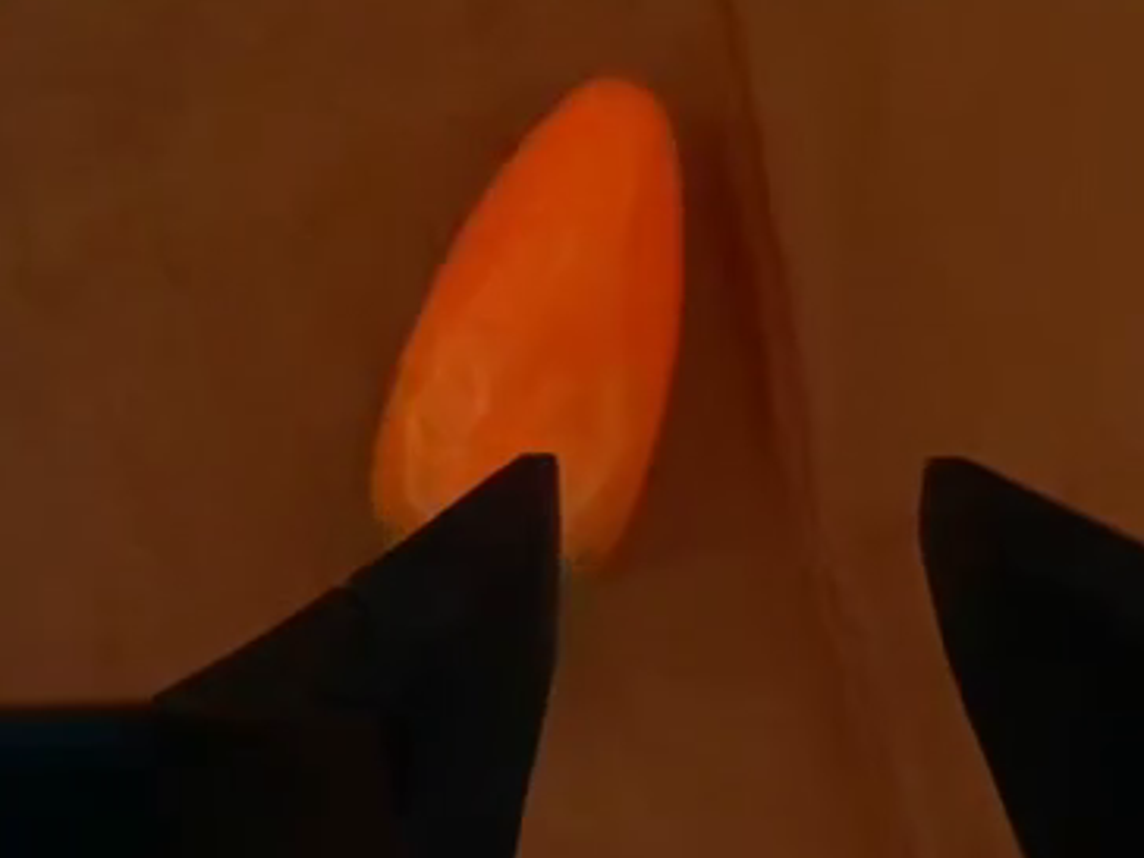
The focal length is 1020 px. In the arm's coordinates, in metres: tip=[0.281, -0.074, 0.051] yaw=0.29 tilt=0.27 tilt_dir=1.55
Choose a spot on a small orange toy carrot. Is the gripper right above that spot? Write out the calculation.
Small orange toy carrot: pixel (529, 328)
Where the gripper would land: (685, 416)
Error right in the picture: about -0.024 m
Error up in the picture: about 0.017 m
Picture right, in the arm's axes = (cos(yaw), sin(yaw)) = (cos(0.29), sin(0.29)) = (0.958, 0.286)
Picture up, in the arm's axes = (-sin(yaw), cos(yaw)) = (-0.286, 0.958)
Move = error right * picture right + error up * picture up = -0.024 * (0.958, 0.286) + 0.017 * (-0.286, 0.958) = (-0.028, 0.009) m
New position = tip + move = (0.281, -0.074) + (-0.028, 0.009) = (0.253, -0.065) m
Length of the move = sqrt((-0.028)^2 + 0.009^2) = 0.029 m
Lined up (within 0.02 m)? 0.029 >= 0.02, so no
